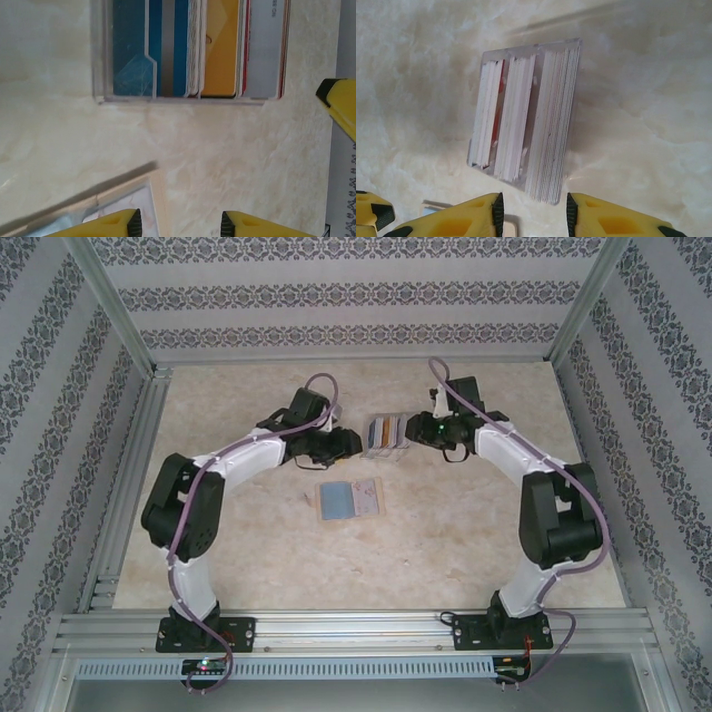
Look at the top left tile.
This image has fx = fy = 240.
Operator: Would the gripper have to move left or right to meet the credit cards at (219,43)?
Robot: Right
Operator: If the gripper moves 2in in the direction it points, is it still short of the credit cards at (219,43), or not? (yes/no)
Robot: Yes
